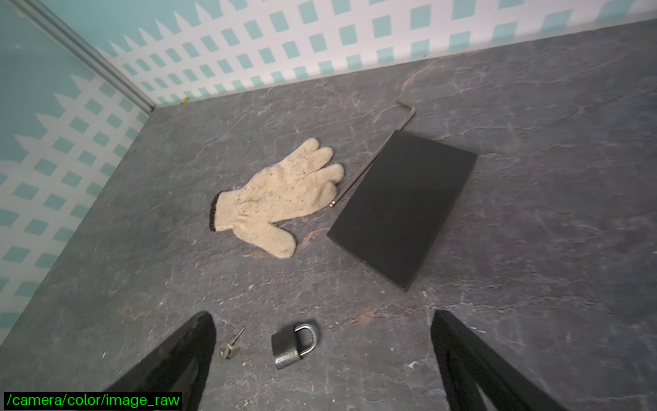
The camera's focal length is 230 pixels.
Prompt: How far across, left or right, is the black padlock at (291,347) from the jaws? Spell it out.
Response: Left three centimetres.

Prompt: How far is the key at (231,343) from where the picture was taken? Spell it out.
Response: Twenty-eight centimetres.

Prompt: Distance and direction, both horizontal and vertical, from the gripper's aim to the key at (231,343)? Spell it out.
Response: Left eleven centimetres, down nineteen centimetres.

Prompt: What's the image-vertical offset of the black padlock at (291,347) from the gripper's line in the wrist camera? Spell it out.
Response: Down fifteen centimetres.

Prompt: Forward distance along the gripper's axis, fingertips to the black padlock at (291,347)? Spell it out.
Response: Nine centimetres.

